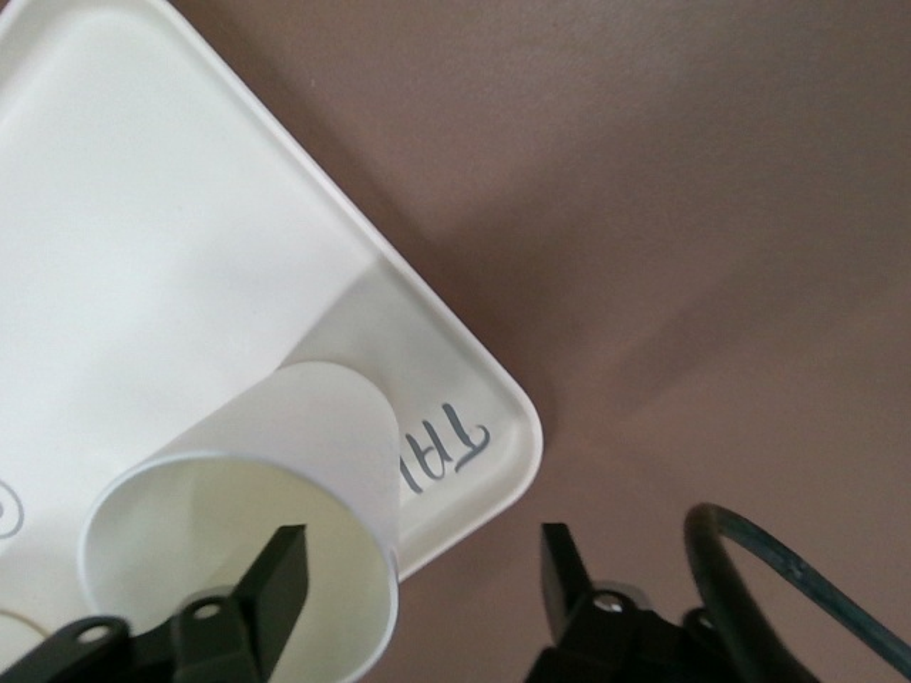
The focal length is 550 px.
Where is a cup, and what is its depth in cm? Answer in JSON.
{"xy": [302, 448], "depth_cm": 13.8}
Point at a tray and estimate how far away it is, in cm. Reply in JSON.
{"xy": [185, 256], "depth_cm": 18.9}
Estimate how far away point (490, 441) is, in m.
0.21
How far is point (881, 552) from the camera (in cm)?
22.7
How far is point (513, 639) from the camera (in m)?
0.25
